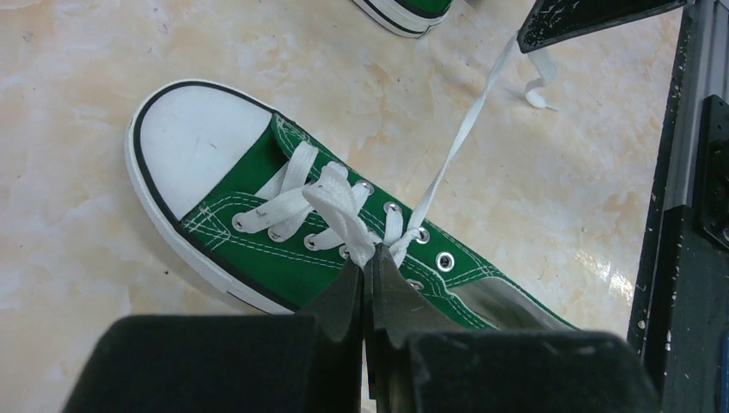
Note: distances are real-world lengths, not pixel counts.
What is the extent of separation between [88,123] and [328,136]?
5.22 inches

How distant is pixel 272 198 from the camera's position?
16.7 centimetres

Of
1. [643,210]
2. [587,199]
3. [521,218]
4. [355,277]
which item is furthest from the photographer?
[643,210]

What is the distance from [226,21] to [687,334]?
1.444ft

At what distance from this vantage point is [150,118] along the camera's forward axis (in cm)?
16.8

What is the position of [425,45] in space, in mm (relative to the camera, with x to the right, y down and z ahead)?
(45, -132, 303)

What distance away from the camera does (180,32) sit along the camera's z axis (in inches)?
9.01

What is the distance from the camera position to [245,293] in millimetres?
169

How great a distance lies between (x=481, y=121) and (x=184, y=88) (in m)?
0.218

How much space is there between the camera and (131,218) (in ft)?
0.623

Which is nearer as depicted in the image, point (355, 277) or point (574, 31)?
point (355, 277)

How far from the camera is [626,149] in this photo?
36.5 cm

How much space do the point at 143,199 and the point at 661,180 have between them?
17.90 inches

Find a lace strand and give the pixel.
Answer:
(339, 202)

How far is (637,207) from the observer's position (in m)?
0.345

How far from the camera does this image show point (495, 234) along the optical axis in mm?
274

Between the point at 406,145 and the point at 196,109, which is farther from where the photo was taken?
the point at 406,145

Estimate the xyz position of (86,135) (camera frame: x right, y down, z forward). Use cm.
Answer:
(-14.9, -3.7, 19.3)
